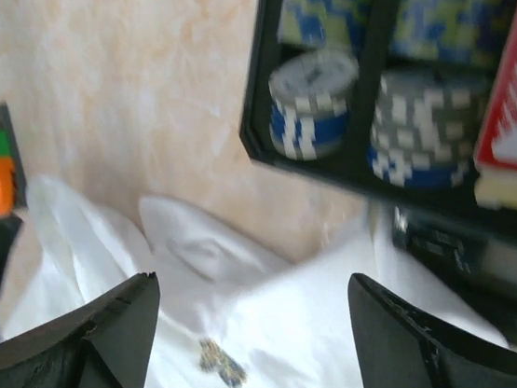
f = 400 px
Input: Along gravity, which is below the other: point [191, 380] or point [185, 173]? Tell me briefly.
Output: The one that's lower is point [185, 173].
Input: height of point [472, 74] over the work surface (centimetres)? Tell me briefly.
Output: Relative to the work surface, the height of point [472, 74] is 6.4 cm.
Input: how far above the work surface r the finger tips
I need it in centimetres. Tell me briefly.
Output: The fingertips are 10.8 cm off the work surface.
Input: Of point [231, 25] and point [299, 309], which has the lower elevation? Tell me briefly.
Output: The one that's lower is point [231, 25].
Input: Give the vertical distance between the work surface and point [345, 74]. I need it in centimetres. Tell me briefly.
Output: Relative to the work surface, the height of point [345, 74] is 5.7 cm.
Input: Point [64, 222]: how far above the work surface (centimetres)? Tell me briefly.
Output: Measured up from the work surface, point [64, 222] is at 5.1 cm.
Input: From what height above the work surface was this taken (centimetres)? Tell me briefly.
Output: The lens's height over the work surface is 21.7 cm.
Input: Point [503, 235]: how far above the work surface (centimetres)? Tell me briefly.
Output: Measured up from the work surface, point [503, 235] is at 5.8 cm.
